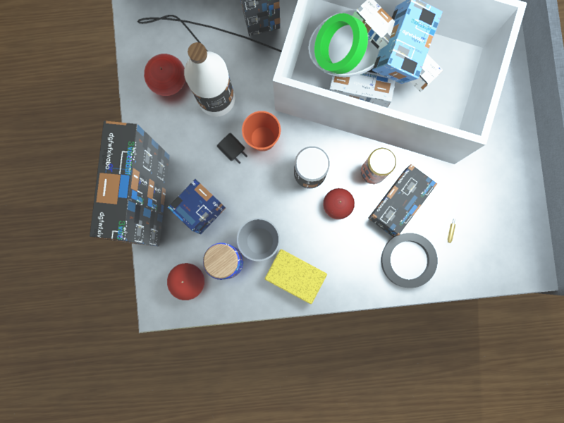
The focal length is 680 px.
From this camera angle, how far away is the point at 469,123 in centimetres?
129.9

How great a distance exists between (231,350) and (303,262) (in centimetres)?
77.0

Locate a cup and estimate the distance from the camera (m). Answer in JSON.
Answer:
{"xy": [261, 130], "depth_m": 1.386}

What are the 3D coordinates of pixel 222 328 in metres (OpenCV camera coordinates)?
(-0.176, 0.344, 2.012)

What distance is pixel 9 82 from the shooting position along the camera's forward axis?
2.080 m

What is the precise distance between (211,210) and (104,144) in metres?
0.245

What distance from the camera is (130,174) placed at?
108.2 centimetres

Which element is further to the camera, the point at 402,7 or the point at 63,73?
the point at 63,73

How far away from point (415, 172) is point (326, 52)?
11.10 inches

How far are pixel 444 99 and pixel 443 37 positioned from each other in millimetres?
130

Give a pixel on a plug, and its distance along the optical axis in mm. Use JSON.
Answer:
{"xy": [451, 231], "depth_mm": 1358}

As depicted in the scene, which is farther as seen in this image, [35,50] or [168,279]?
[35,50]

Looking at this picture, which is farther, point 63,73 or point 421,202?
point 63,73

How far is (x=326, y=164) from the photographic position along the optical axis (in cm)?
126.0

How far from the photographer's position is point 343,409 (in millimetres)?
1988

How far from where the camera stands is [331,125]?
4.513ft

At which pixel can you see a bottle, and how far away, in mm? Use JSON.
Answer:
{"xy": [209, 80], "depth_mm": 1181}

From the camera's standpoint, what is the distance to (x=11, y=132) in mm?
2067

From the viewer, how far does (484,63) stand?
1.329 m

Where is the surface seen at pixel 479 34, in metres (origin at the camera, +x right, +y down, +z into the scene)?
(0.387, -0.347, 1.342)
